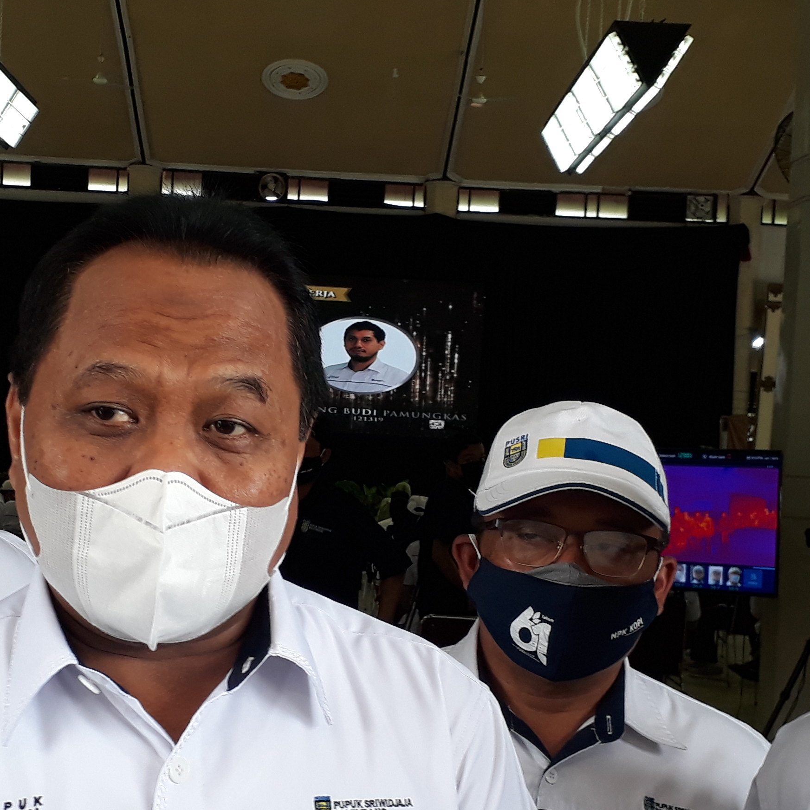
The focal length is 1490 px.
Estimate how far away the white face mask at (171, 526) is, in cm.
81.9
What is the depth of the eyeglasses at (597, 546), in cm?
131.0
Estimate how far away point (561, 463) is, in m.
1.250
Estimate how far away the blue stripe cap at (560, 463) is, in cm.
131.3
